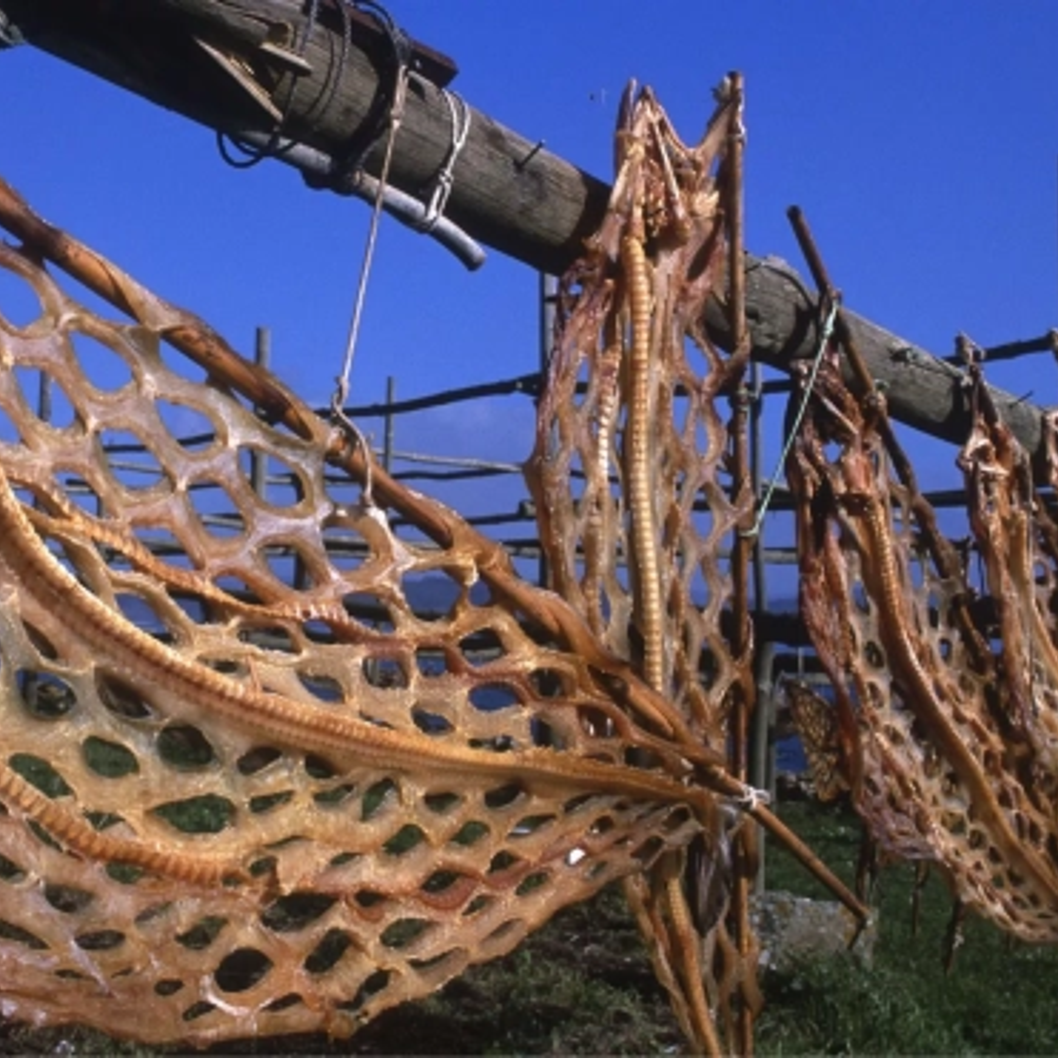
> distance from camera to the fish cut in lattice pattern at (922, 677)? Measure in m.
3.801 m
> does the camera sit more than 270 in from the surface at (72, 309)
No
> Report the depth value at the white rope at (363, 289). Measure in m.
3.280 m
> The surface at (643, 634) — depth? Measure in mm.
3391 mm
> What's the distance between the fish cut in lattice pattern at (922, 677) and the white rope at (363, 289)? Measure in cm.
121.6 cm
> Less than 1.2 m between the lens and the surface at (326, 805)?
No
